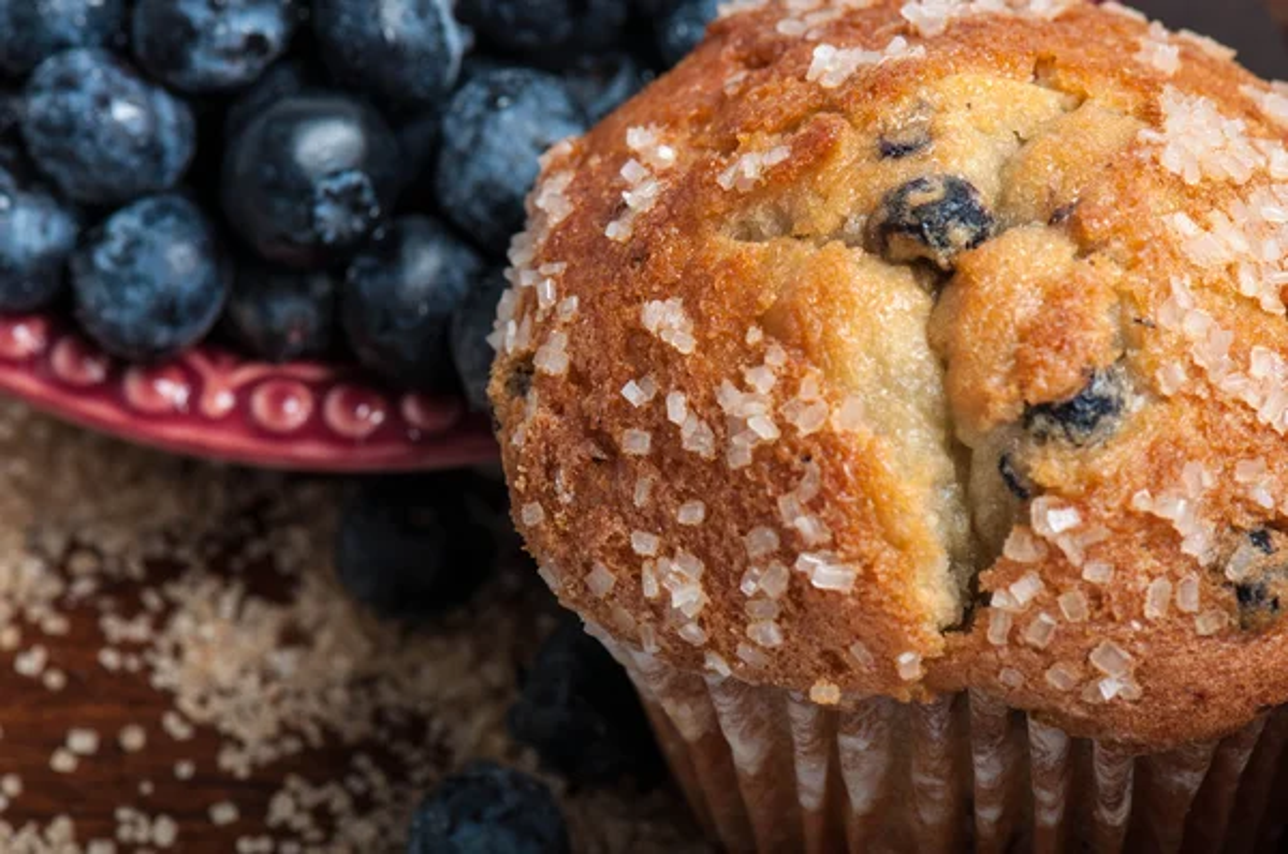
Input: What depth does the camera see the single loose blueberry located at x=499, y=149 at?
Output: Around 20.1 centimetres.
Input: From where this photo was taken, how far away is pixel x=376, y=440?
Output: Around 20.8 centimetres.
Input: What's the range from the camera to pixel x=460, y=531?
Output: Around 21.6 centimetres.
